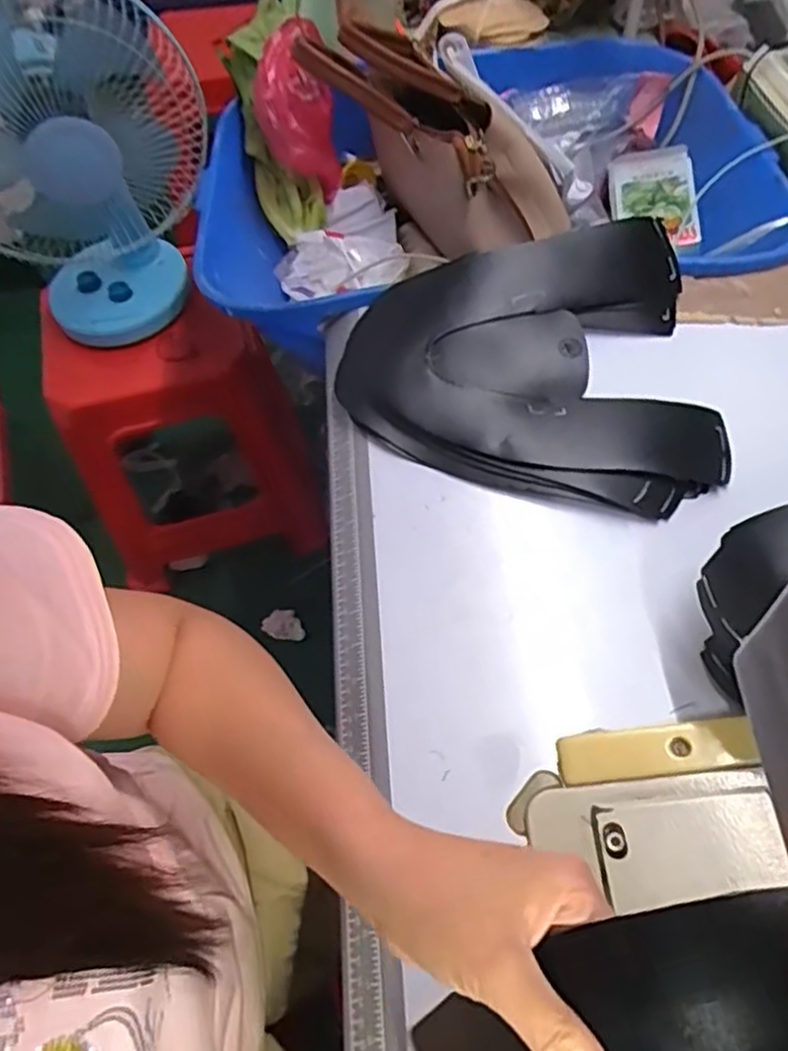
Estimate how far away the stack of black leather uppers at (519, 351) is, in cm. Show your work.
Edges: (348, 413), (719, 413)
Actual size ≈ 30.8 cm
Size in pixels = 719 - 348 = 371 px
Focal length ≈ 690 px
Depth = focal length · actual size / size in pixels = 690 · 30.8 / 371 = 57.3 cm
